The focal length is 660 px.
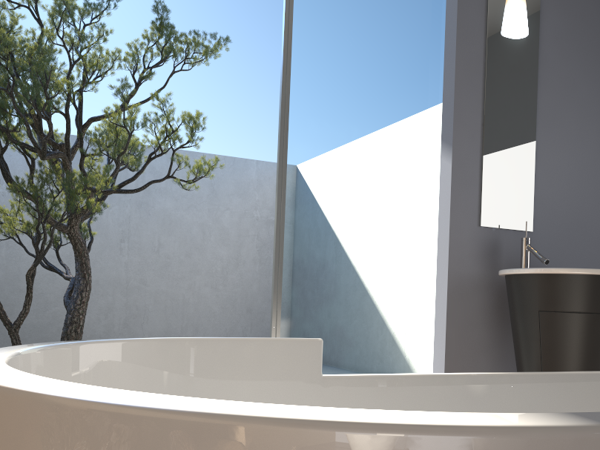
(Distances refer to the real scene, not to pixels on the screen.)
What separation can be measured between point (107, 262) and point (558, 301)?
21.8ft

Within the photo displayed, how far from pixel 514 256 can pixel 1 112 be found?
3.53 m

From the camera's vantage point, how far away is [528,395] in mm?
1456

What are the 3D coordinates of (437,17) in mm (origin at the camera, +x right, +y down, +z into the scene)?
(724, -1081, 3536)

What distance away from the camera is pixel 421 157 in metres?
3.42

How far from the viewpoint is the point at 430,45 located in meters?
3.50

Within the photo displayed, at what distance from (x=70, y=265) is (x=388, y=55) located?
6022 millimetres

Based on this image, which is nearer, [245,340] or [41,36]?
[245,340]

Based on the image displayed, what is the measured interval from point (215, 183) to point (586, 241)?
20.0 ft

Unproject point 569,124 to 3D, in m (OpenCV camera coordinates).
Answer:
(1.51, -0.56, 3.70)

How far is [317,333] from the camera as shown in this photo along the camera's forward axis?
309cm

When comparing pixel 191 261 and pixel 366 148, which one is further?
pixel 191 261

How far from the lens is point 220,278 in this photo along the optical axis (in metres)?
8.99

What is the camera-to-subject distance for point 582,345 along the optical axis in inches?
110

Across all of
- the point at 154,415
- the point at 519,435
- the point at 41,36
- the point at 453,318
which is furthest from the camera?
the point at 41,36

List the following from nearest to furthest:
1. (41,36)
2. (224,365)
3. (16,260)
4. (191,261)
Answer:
(224,365) → (41,36) → (16,260) → (191,261)

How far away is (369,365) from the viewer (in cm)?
319

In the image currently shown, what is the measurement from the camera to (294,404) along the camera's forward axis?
122cm

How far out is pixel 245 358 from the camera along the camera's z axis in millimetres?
1194

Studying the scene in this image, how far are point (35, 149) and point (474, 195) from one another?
10.5 ft

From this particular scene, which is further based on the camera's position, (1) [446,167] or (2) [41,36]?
(2) [41,36]

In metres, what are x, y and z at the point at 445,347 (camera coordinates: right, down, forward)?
(0.73, 0.62, 3.24)

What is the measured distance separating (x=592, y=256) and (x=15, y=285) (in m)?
6.67
